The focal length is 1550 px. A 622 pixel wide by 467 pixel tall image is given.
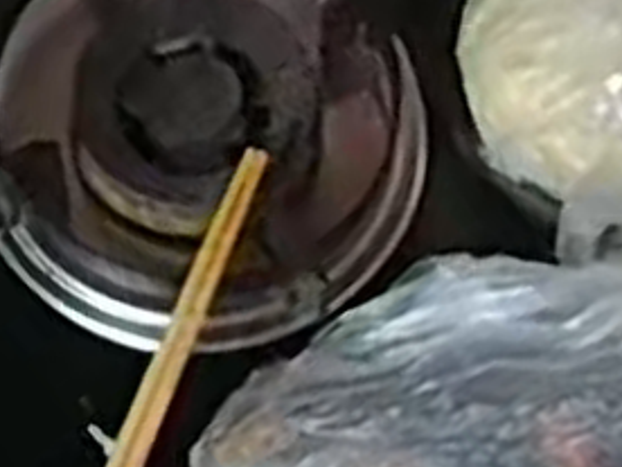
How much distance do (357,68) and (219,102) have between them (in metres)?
0.07

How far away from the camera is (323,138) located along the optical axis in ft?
2.53

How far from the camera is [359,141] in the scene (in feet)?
2.56

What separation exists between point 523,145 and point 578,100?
0.03m

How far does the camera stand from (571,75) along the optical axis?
753 millimetres

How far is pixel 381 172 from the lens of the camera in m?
0.79

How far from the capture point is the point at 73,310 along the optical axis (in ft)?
2.45

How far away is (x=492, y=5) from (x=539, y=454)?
0.783 ft

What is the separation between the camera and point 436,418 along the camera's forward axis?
66.4 centimetres

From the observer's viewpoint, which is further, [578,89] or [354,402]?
[578,89]

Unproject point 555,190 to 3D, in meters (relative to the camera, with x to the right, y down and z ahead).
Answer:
(0.120, -0.021, 0.763)

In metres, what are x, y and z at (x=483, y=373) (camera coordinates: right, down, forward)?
(0.074, 0.060, 0.664)

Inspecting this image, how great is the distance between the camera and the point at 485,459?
0.66 m

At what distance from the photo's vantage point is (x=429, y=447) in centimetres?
66.4

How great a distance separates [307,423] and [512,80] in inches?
8.10

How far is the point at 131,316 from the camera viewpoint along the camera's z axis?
2.416 ft

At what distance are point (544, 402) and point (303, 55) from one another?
0.727ft

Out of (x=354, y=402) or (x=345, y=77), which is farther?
(x=345, y=77)

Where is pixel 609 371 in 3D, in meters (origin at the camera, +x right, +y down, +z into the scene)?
(0.126, 0.058, 0.654)
